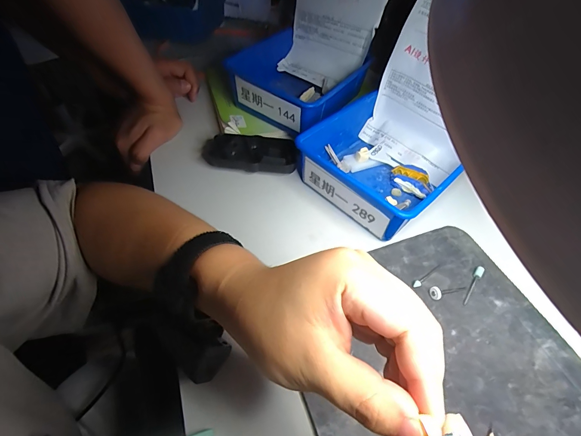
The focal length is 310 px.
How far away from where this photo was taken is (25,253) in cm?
24.9

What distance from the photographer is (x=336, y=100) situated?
41.4cm

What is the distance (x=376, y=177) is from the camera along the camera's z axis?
0.406 m

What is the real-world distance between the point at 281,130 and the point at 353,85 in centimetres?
11.7

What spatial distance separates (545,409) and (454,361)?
2.86 inches

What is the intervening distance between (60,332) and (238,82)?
35.5 cm

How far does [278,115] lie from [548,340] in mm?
380

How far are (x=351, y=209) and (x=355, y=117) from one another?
13.9 cm

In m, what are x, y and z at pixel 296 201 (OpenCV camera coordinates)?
(0.008, -0.021, 0.416)

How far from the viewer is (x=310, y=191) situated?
39.9cm

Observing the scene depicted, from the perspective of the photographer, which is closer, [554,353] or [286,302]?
[286,302]

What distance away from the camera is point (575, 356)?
28.0 centimetres

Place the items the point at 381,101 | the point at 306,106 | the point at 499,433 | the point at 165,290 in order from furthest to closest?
the point at 381,101
the point at 306,106
the point at 499,433
the point at 165,290

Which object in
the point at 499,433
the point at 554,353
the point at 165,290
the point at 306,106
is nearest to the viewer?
the point at 165,290

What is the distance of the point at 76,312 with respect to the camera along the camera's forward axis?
316 millimetres

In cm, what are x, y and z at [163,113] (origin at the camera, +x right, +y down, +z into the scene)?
(-16.9, -13.9, 41.6)

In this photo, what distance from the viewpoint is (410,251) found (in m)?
0.340

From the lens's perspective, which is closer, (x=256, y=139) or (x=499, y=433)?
(x=499, y=433)

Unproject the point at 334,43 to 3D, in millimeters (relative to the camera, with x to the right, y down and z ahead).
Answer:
(65, -256, 458)

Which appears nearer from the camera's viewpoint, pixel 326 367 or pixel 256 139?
pixel 326 367

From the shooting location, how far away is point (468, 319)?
29.6 centimetres

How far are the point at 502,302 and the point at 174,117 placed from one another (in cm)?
44.7

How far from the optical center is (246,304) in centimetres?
16.8
